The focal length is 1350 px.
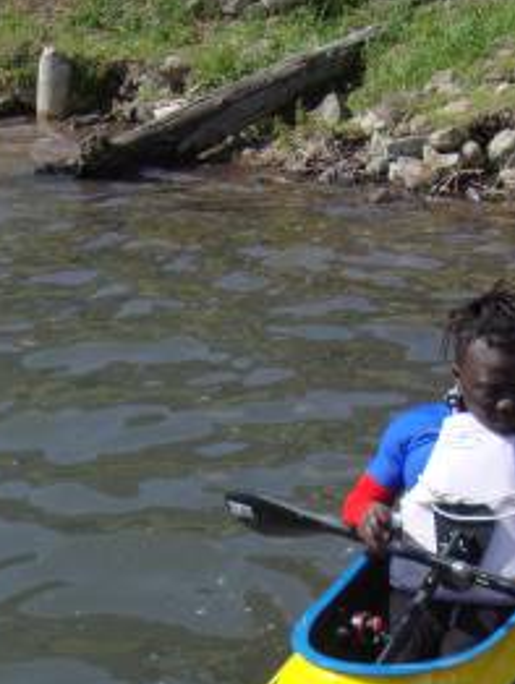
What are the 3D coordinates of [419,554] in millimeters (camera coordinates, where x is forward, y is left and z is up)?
(4542, -550, -720)

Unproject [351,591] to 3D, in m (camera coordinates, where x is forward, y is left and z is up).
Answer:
(4.91, -0.35, -0.92)

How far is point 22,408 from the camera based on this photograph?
8.02m

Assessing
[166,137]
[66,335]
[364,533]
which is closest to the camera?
[364,533]

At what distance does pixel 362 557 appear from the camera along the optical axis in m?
4.98

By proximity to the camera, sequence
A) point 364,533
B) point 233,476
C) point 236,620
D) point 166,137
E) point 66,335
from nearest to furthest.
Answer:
1. point 364,533
2. point 236,620
3. point 233,476
4. point 66,335
5. point 166,137

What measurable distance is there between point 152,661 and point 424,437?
1463 mm

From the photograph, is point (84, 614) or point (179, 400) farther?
point (179, 400)

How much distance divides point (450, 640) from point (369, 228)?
23.7ft

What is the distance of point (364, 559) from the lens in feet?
16.2

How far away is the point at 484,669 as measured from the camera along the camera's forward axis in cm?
458

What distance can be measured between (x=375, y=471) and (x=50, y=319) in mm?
5026

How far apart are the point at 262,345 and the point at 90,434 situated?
69.5 inches

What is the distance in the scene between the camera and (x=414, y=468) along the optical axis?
5.01 metres

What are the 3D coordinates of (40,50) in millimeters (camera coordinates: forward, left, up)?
(18410, 2870, 3807)

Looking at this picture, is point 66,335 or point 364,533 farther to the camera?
point 66,335

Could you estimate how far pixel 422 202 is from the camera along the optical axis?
1250 cm

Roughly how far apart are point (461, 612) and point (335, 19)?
498 inches

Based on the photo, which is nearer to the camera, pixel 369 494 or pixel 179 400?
pixel 369 494

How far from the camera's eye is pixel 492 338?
4.67 m

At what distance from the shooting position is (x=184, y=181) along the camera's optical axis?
14118 mm

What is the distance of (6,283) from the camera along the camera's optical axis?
34.8 feet

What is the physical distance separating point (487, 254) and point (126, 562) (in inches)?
214
